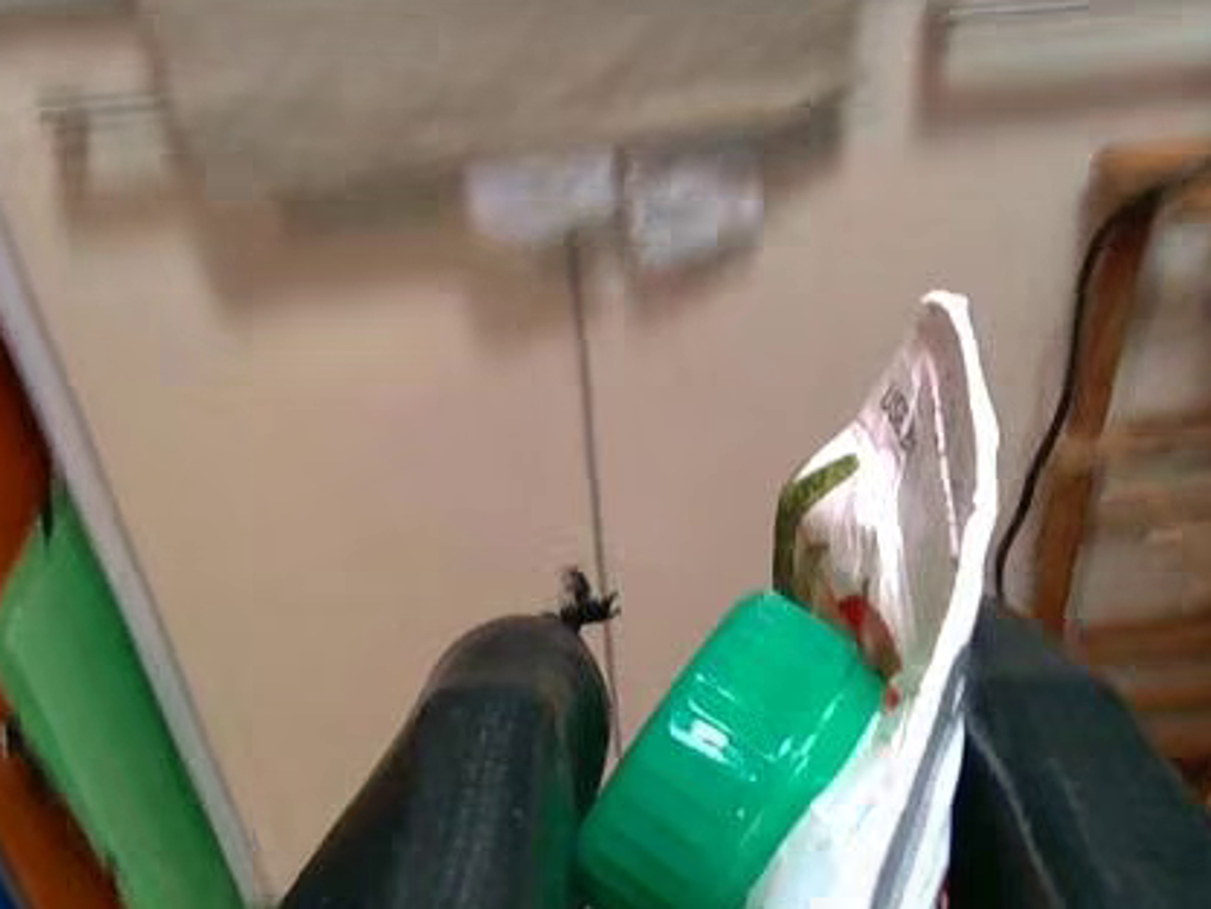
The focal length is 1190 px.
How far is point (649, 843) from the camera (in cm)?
7.7
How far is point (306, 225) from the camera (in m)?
0.60
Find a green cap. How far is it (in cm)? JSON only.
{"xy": [771, 712], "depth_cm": 7.9}
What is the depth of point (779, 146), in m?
0.61
